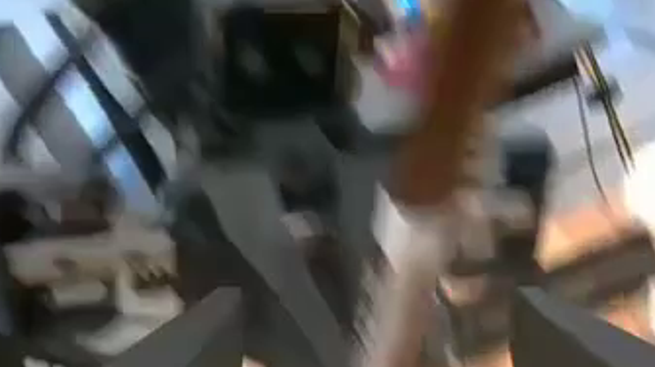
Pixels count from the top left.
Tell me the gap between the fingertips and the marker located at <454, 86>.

~44 mm

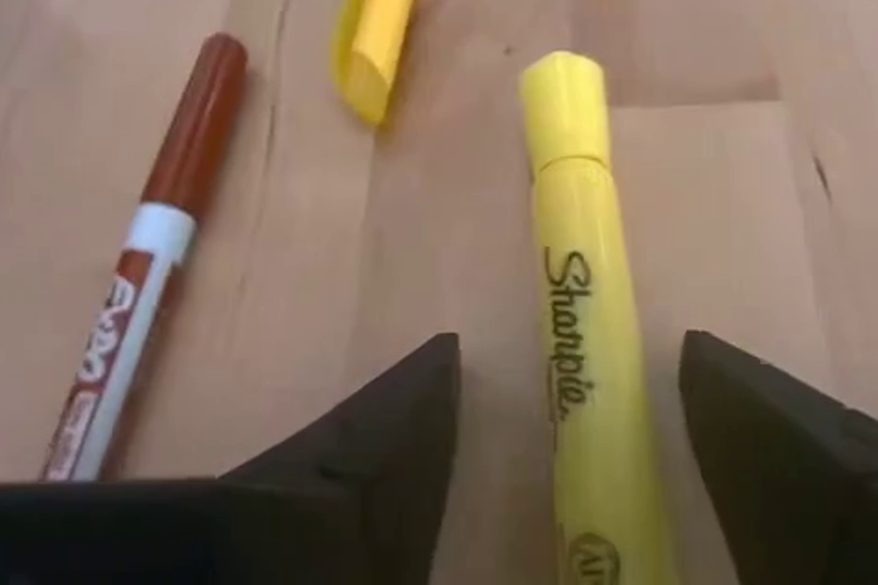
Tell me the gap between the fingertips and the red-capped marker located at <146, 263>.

~87 mm

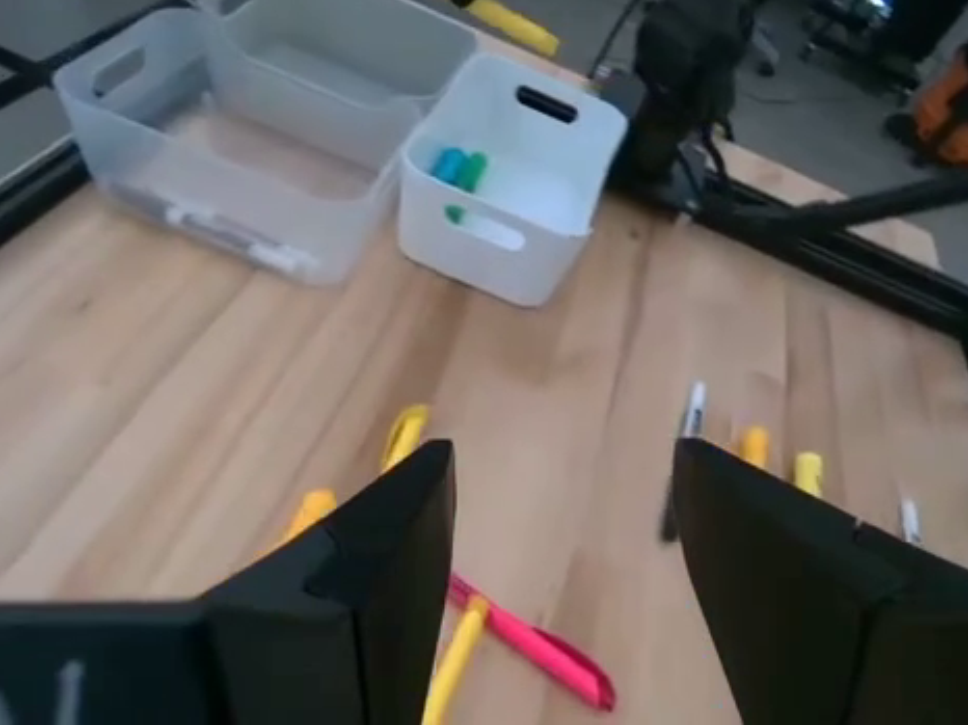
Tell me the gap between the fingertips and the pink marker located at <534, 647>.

~263 mm

